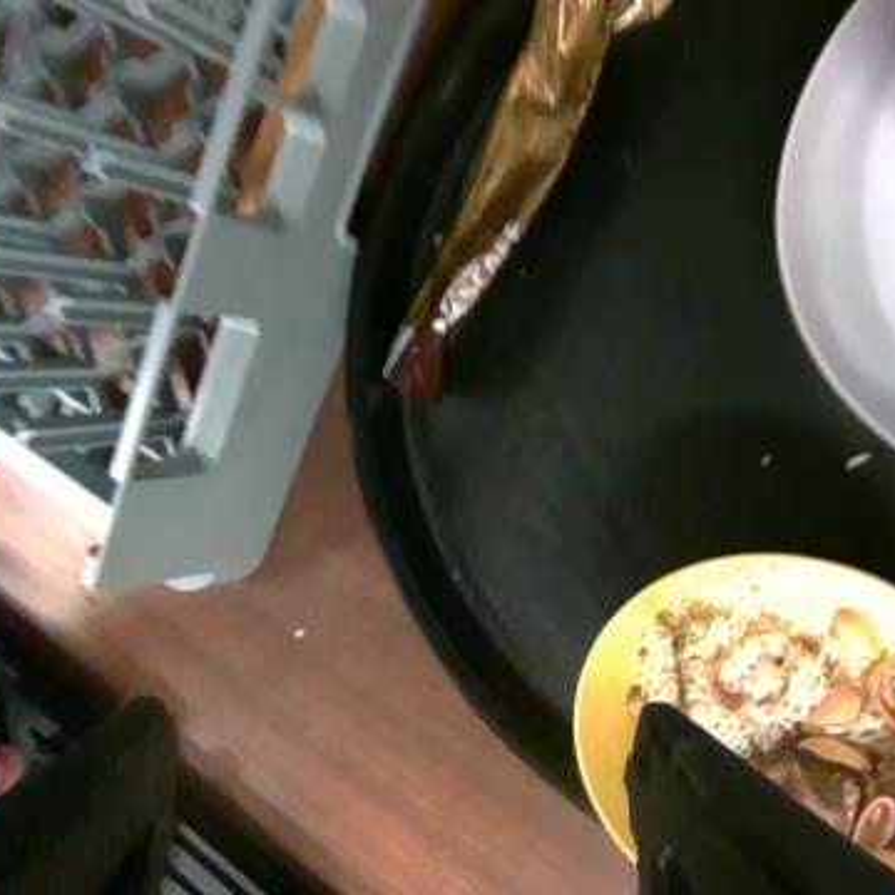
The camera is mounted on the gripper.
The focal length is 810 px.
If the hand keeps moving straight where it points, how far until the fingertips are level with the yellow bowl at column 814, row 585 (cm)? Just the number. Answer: 14.7
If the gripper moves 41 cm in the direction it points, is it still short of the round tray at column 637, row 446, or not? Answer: no
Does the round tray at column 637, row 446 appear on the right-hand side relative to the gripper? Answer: yes
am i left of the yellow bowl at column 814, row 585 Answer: yes
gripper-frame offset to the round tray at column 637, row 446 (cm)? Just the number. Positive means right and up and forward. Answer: (8.7, -5.1, 19.6)
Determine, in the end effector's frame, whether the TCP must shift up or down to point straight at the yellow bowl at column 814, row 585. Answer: down
